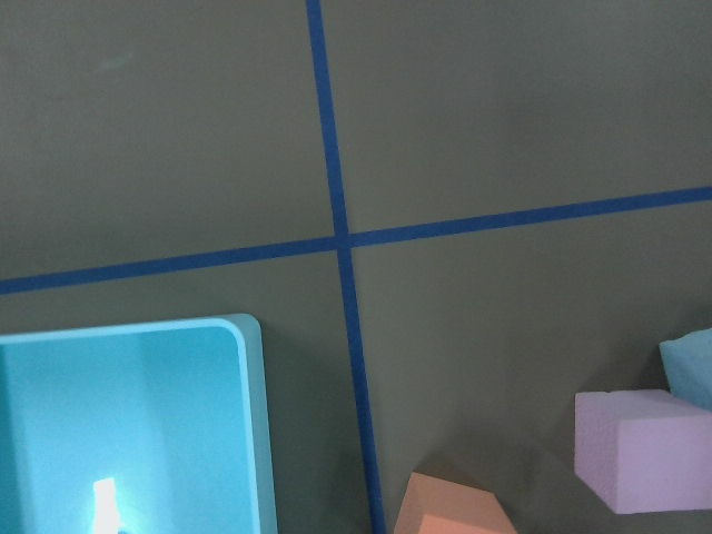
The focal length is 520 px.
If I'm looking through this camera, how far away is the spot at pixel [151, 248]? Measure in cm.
36.8 centimeters
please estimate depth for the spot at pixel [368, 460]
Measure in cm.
37.7 centimeters
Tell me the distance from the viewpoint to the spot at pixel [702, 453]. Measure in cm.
31.4 centimeters
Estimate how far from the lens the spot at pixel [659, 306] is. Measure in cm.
37.6 centimeters
